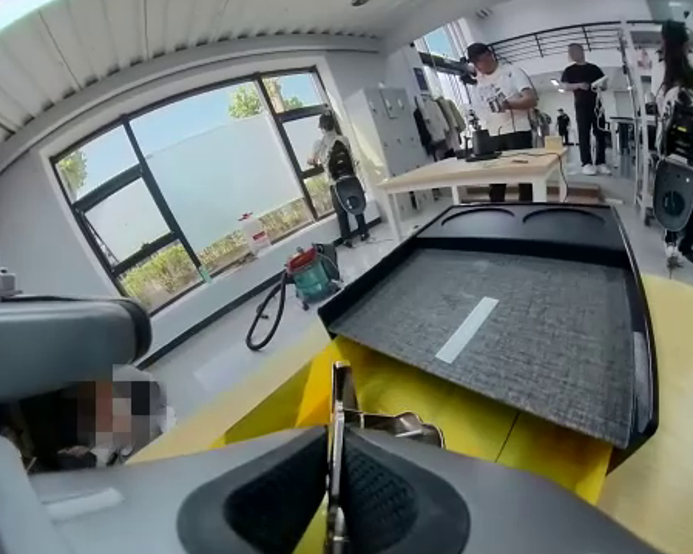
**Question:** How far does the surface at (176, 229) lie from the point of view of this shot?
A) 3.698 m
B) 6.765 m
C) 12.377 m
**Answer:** B

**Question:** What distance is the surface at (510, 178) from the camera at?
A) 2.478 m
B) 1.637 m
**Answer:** A

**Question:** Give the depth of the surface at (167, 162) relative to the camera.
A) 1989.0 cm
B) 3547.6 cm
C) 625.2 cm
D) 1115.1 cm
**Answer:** C

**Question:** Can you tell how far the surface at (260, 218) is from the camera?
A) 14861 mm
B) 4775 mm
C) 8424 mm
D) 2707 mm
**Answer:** C

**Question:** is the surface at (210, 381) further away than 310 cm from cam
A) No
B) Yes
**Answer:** B

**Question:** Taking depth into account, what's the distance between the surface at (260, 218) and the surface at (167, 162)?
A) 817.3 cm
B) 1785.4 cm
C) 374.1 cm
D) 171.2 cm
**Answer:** C

